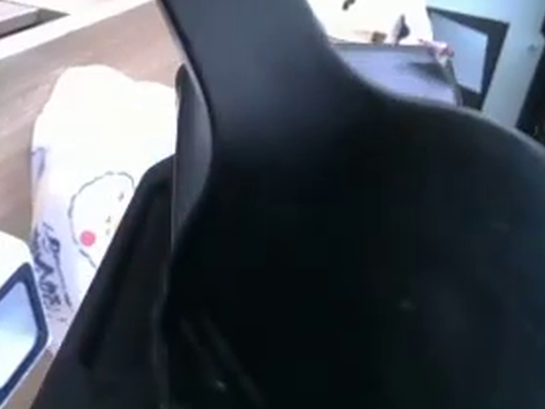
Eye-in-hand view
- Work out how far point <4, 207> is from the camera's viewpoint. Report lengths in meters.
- Roughly 0.541 m from the viewpoint.
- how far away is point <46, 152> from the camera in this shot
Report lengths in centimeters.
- About 50.9 cm from the camera.
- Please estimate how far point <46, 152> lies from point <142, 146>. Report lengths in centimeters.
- ~7.9 cm
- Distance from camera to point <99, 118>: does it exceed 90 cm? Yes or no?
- no
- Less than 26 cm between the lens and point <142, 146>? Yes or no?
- no
